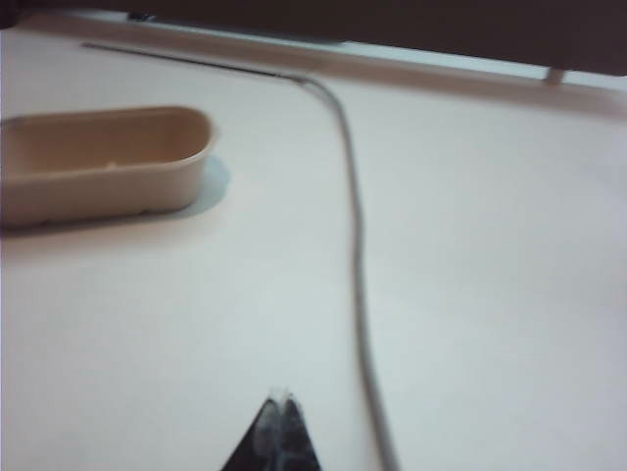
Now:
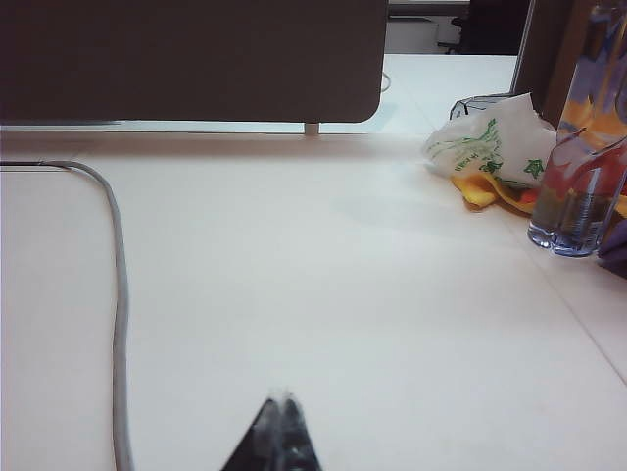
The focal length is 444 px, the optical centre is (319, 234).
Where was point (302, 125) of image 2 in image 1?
[547, 70]
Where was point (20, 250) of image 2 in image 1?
[265, 154]
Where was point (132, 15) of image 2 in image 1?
out of view
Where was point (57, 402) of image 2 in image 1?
[306, 303]
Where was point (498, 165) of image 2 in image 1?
out of view
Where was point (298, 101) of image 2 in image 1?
[553, 41]
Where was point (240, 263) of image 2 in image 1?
[477, 212]
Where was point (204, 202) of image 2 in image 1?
[434, 139]
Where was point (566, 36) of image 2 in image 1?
out of view
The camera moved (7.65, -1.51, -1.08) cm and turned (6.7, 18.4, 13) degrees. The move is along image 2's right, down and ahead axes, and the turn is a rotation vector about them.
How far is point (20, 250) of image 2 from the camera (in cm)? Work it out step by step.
Same point in image 1: (265, 154)
Lens distortion: small
With the camera's turn undone = (265, 154) rotated by (-6.7, -18.4, -13) degrees = (99, 234)
Shift in x = 99 - 20 = 79 px
Pixels from centre = 99 - 319 = -220 px
Depth = (focal length · move right - pixels from centre · move ahead) / shift = (444 · 7.65 - (-220) · (-1.08)) / 79 = (3396.6 - 237.6) / 79 = 3159 / 79 = 40.0 cm
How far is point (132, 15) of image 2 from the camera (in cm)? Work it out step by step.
Same point in image 1: out of view, so can't triangulate
Depth by eye ≈ 58.7 cm
